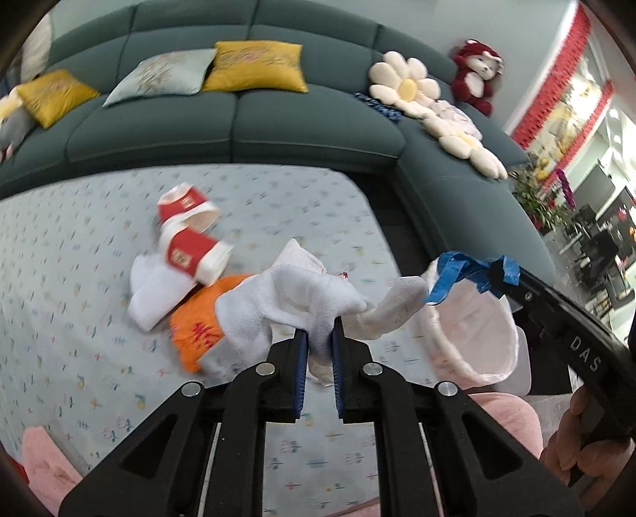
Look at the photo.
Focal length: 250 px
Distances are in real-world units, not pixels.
Going straight from point 411,262 to point 280,172 covers 79cm.
Point 301,335 lies at roughly 11cm from the camera.
In the real scene, point 512,153 and point 430,123 are separated by 73cm, point to point.
Point 389,80 lies at a distance from point 301,335 of about 149cm.
Comparing point 411,262 and point 280,172, the more distant object is point 411,262.
Judging by eye, point 430,123 is 95cm from the camera.
